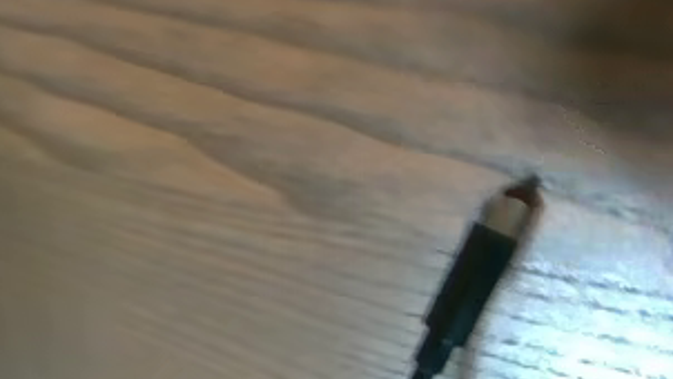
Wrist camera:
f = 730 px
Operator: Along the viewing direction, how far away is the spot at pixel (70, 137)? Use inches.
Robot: 8.0 inches.
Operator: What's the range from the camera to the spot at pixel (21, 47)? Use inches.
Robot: 8.1 inches.
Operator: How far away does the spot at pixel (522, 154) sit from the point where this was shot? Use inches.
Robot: 5.4 inches.
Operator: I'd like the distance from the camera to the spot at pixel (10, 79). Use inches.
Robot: 8.3 inches.
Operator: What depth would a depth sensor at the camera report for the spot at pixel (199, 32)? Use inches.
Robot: 6.7 inches.
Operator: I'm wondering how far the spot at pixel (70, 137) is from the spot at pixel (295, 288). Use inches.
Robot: 3.3 inches.
